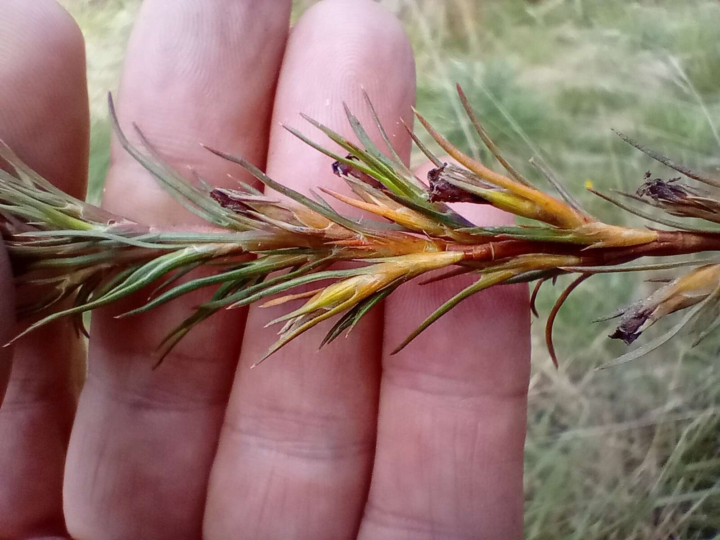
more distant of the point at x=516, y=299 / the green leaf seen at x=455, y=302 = point at x=516, y=299
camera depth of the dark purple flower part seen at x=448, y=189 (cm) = 8.8
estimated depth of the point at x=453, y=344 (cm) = 11.5
